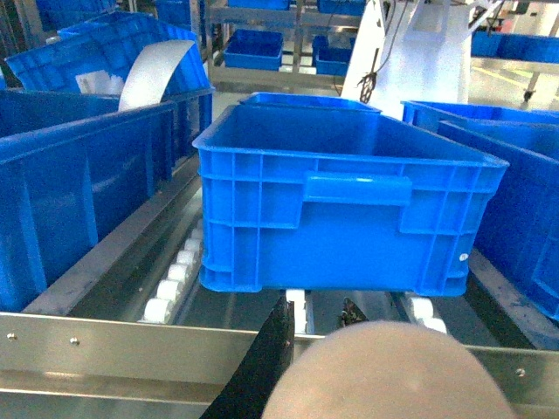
- How far does the crate at [340, 200] lie from the point of view of this shot? In millimeters, please. Number only. Not visible? Then just say missing.
= 338
- Estimate the camera's range to the surface at [533, 184]. In millimeters, please. Number only.
= 417
- Report the depth value at the tray at [349, 236]. In millimeters, please. Number only. Not visible? Then just say missing.
= 375
- Let me know the depth of the surface at [129, 385]. In millimeters, please. Number only.
= 350
